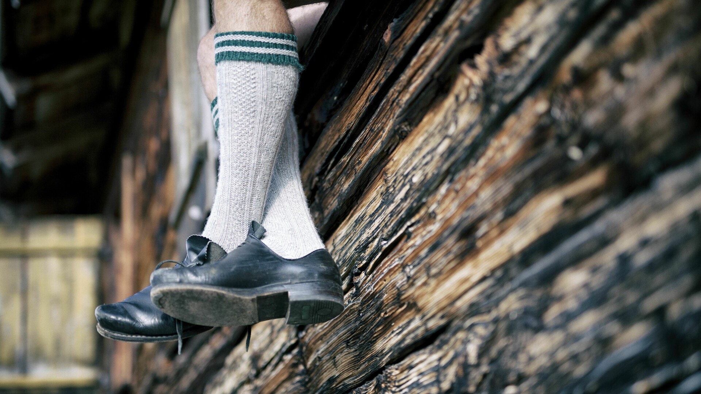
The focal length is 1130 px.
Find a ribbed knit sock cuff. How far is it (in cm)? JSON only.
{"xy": [257, 47], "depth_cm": 157.1}
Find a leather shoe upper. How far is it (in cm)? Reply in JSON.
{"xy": [253, 268], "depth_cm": 152.0}
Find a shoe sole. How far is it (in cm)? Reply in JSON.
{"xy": [250, 303], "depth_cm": 150.8}
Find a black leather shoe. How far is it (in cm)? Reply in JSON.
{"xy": [252, 287], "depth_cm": 151.2}
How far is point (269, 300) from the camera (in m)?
1.523
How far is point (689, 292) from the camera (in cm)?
115.9
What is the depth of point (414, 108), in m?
1.541
